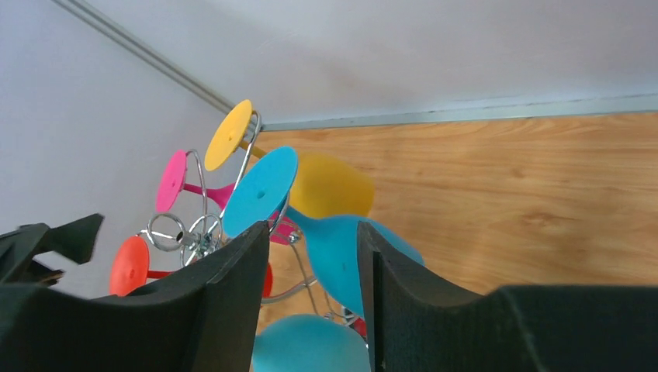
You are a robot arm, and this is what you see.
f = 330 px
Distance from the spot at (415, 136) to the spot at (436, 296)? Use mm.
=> 561 mm
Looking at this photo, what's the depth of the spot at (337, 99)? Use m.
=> 0.704 m
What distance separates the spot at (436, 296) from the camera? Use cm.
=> 6.7 cm
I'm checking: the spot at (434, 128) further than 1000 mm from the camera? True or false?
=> False
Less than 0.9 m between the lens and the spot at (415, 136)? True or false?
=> True
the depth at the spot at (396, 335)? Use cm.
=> 7.3 cm
